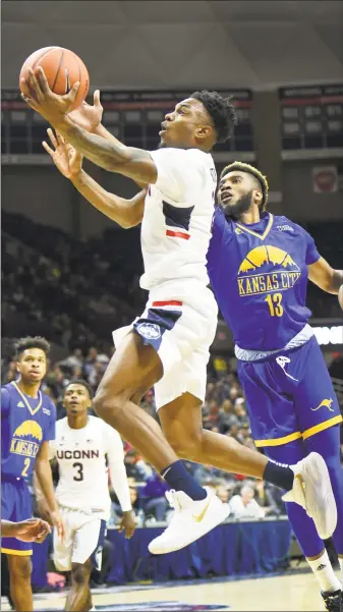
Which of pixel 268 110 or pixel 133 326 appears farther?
pixel 268 110

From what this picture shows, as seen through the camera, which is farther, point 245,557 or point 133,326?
point 245,557

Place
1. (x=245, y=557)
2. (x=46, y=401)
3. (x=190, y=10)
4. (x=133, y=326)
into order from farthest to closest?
(x=190, y=10) > (x=245, y=557) > (x=46, y=401) > (x=133, y=326)

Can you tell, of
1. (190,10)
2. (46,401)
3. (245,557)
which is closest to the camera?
(46,401)

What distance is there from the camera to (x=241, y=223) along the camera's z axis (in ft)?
18.5

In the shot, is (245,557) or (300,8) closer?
(245,557)

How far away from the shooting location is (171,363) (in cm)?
424

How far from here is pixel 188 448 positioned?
455cm

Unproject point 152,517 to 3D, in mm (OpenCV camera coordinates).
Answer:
(-238, 2606, 11727)

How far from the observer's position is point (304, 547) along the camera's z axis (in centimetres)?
535

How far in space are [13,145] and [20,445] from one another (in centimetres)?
1651

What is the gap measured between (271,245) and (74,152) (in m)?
1.28

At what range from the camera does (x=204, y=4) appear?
20391 mm

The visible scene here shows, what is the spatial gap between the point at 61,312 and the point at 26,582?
1439 cm

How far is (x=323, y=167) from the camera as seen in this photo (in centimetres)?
2406

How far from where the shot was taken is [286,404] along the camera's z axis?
5320 mm

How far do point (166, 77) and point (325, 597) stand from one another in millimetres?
16779

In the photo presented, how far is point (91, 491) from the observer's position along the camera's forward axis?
895 centimetres

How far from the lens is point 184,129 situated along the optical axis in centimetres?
467

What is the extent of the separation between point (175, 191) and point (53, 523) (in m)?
3.98

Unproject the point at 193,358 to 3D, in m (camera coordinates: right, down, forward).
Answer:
(0.10, 0.25, 4.42)

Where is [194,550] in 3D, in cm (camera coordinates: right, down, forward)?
(29, 301, 1172)

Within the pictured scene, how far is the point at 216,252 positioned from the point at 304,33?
16.4 metres
